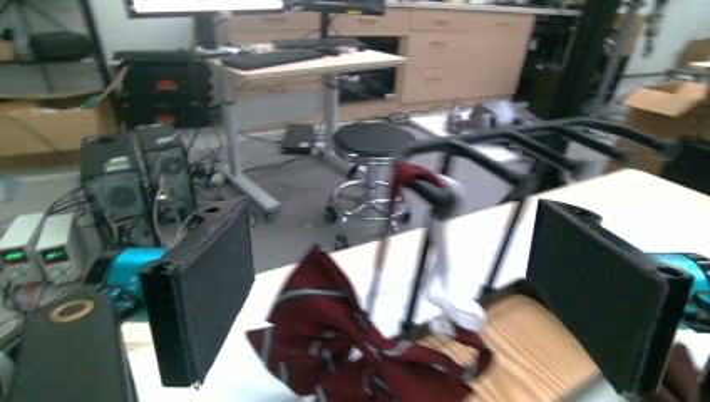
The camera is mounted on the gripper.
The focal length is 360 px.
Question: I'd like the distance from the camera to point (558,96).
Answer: 137.1 centimeters

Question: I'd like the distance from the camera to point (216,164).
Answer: 194.6 centimeters

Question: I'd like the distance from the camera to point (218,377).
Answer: 27.1 centimeters

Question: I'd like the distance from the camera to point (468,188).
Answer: 201.1 centimeters

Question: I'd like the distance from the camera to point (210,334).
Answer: 7.2 centimeters

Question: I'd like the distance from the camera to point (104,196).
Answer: 116.9 centimeters

